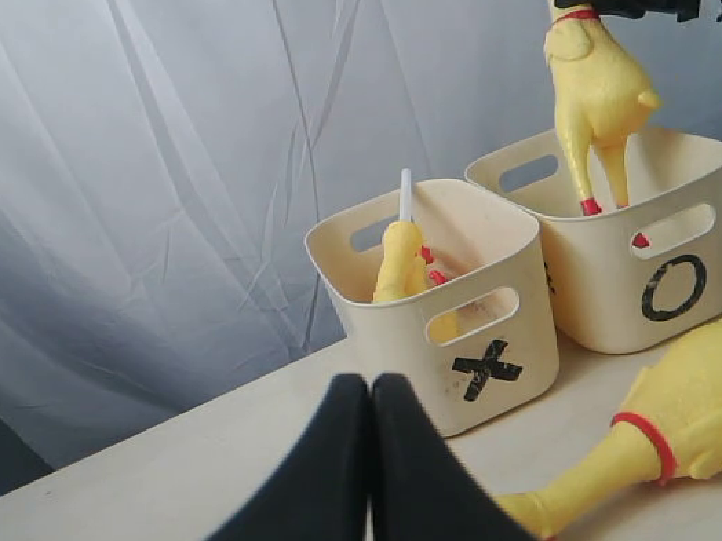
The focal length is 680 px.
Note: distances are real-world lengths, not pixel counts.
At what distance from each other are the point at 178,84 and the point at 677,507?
0.637 m

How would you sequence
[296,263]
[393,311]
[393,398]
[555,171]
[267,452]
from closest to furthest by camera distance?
1. [393,398]
2. [393,311]
3. [267,452]
4. [555,171]
5. [296,263]

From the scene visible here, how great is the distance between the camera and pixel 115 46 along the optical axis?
0.738m

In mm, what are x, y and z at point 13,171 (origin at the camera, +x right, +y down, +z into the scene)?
(-394, -113, 774)

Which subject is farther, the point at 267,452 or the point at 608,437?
the point at 267,452

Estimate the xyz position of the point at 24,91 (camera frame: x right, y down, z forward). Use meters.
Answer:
(-0.366, -0.195, 0.738)

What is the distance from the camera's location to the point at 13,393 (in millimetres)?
948

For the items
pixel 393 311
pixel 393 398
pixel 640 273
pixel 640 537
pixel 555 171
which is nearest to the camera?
pixel 393 398

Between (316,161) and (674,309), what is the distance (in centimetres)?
44.8

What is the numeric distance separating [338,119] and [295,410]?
1.187 ft

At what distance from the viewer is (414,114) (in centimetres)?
86.1

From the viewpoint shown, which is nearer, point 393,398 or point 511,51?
point 393,398

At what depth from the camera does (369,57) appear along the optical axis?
2.682ft

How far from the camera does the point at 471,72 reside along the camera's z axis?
33.97 inches

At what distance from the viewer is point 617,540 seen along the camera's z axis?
1.472 feet

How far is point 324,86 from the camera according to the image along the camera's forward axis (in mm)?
814

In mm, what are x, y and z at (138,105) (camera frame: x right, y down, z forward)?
(-253, -188, 769)

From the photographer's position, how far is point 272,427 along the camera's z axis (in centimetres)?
67.2

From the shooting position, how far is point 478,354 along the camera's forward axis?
21.47 inches

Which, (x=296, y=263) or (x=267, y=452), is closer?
(x=267, y=452)

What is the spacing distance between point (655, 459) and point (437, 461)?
410 mm

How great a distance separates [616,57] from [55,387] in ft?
2.701

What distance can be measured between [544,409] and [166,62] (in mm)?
543
